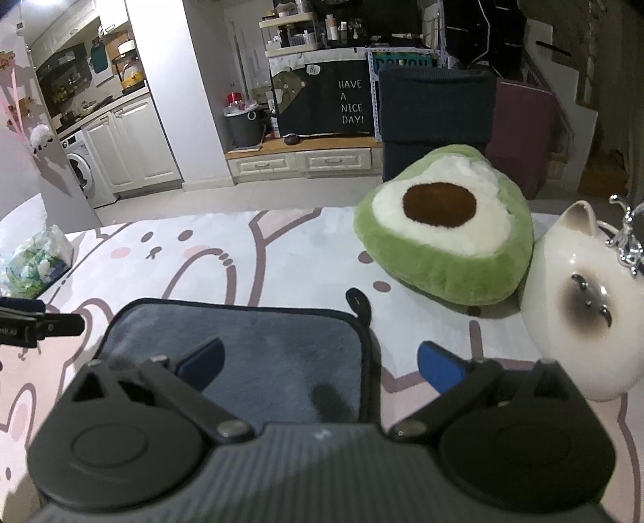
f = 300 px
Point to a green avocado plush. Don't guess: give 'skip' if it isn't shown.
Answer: column 442, row 225
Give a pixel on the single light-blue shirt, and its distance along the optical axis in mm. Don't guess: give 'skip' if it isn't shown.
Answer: skip
